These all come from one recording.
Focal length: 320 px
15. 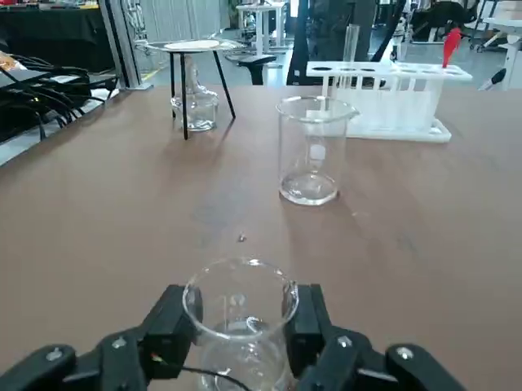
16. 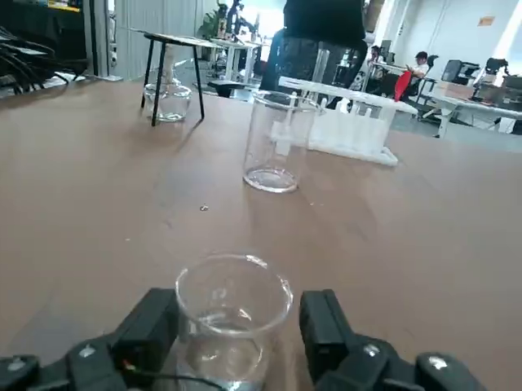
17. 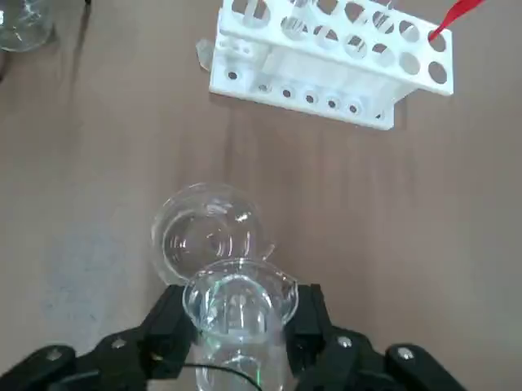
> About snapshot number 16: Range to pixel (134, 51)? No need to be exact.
166in
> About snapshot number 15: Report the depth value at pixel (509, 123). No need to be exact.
21in
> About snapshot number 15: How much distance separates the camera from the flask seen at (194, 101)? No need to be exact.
20in
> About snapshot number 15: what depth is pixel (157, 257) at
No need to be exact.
11in
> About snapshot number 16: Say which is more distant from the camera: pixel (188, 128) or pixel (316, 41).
pixel (316, 41)
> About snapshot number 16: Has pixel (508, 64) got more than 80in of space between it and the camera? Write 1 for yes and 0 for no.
1
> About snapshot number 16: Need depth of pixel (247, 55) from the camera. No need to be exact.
197in
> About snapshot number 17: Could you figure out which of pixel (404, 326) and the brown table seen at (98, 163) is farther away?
pixel (404, 326)
